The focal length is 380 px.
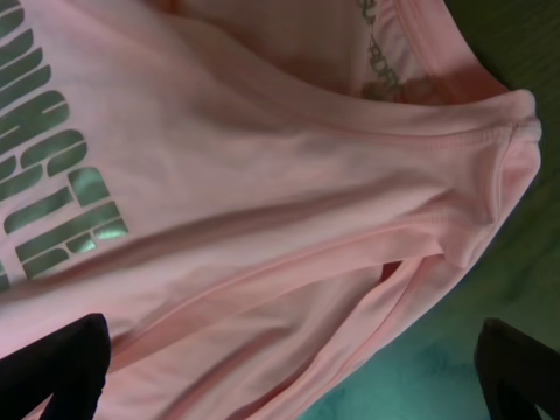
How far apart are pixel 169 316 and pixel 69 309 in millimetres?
55

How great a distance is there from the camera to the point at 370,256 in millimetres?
195

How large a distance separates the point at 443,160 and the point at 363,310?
0.087m

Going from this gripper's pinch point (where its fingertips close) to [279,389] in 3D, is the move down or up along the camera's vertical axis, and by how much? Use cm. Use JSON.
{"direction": "down", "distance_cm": 6.4}

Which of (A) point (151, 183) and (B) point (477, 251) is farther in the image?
(A) point (151, 183)

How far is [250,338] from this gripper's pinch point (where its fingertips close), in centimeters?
11.8

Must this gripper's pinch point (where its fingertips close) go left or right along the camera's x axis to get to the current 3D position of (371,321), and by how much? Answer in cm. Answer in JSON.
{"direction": "right", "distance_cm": 4.6}

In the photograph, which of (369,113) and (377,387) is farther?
(377,387)

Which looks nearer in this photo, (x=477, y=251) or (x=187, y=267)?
(x=477, y=251)

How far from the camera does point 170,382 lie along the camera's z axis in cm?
21.1

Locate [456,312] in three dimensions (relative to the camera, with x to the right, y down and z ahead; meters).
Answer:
(0.096, 0.055, 0.201)

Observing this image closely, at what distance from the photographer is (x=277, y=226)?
19.6cm

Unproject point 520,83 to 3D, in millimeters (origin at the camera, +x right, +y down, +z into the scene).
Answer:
(124, -65, 188)

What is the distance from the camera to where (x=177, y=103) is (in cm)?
19.7

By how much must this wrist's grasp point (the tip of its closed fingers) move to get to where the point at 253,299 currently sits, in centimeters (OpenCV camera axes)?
(-1.7, 1.3, 10.7)

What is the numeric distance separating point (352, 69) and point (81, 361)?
171mm

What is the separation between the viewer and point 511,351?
3.14 inches

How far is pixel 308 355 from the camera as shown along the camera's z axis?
20.5cm

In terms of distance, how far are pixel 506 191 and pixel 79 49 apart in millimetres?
225

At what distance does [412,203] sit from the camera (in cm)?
19.1

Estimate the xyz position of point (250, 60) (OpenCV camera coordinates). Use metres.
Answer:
(-0.014, -0.073, 0.185)

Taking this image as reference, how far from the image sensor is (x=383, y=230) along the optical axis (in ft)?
0.634

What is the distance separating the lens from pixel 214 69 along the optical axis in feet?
0.623

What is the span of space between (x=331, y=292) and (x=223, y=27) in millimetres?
149

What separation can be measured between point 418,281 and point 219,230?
4.21 inches
